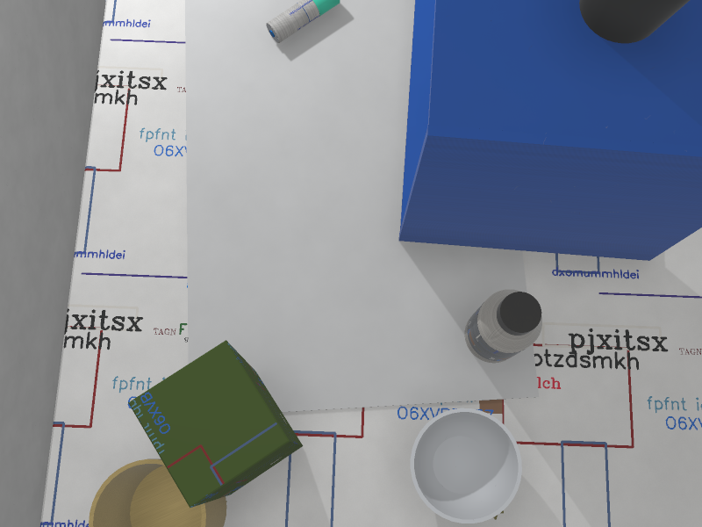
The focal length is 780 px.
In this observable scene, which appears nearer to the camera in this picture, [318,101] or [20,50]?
[318,101]

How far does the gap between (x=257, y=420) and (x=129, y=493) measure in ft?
0.669

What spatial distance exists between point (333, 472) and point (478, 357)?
0.154m

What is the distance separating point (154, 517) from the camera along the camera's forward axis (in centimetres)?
62.4

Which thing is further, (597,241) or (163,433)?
(597,241)

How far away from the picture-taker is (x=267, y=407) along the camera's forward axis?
47.1 centimetres

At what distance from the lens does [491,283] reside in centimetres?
67.7

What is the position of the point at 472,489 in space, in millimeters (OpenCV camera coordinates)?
(98, 182, 633)

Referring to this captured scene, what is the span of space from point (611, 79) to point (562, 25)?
0.045 meters

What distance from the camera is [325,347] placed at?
2.170 feet

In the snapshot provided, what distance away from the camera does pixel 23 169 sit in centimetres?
120.1

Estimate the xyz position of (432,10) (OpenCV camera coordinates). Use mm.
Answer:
(76, -236, 732)

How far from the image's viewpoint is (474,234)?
64.7cm

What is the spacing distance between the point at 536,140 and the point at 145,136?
385mm

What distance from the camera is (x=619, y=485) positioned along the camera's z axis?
63.9 cm

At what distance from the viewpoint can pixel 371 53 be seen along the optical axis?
0.728 metres

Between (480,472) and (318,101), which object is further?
(318,101)
